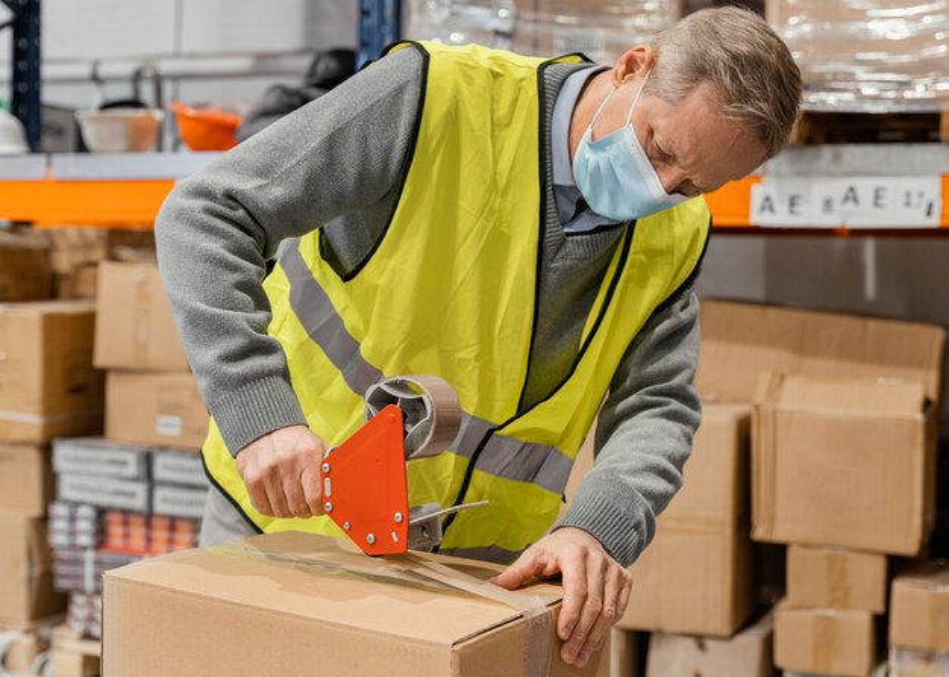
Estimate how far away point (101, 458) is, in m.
3.47
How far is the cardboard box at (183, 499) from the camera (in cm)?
343.0
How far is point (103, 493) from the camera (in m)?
3.48
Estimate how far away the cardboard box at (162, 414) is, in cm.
345.7
